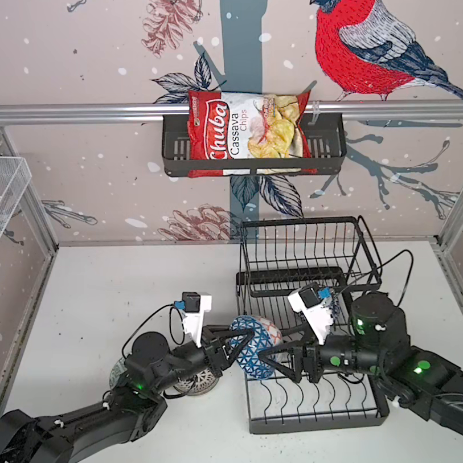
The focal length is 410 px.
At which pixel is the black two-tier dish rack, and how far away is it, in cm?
(278, 402), 91.5 cm
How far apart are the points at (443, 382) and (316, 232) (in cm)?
45.7
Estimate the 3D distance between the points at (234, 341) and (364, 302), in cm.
26.4
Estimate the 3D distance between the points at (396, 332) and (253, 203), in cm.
70.2
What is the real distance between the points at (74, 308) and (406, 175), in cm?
95.5
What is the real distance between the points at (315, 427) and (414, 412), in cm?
33.1
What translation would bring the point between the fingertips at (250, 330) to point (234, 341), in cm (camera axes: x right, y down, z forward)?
-2.9, 2.2, 0.6
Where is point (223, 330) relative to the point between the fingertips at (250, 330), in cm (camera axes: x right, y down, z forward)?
-4.9, -0.2, -0.5
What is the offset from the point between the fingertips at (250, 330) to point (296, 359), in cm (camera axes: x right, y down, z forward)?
6.5, 2.7, -12.6
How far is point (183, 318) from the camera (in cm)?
70.8
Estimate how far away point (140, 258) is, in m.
1.263
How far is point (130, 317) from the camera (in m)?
1.076
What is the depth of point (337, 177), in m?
1.127
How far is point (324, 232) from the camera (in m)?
0.923
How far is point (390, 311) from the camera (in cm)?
56.9
